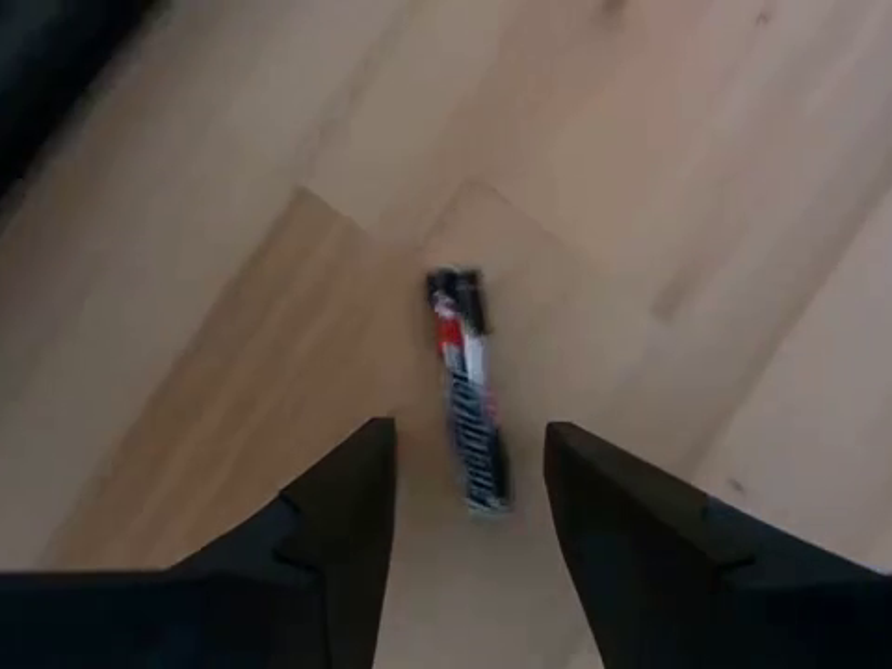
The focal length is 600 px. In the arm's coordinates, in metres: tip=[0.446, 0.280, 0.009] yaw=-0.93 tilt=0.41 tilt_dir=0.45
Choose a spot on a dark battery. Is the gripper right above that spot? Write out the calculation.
Dark battery: at (463, 389)
Where the gripper would land: (468, 446)
Gap right in the image ≈ -0.001 m
Gap up in the image ≈ 0.011 m
Image right, in the arm's axes = (cos(yaw), sin(yaw)) = (cos(-0.93), sin(-0.93)) = (0.598, -0.802)
Image up, in the arm's axes = (-sin(yaw), cos(yaw)) = (0.802, 0.598)
Move = gap right × image right + gap up × image up = -0.001 × (0.598, -0.802) + 0.011 × (0.802, 0.598) = (0.008, 0.007) m
New position = tip + move = (0.446, 0.280) + (0.008, 0.007) = (0.454, 0.287) m
Length of the move = √(0.008² + 0.007²) = 0.011 m
Lined up (within 0.02 m)? 0.011 < 0.02, so yes
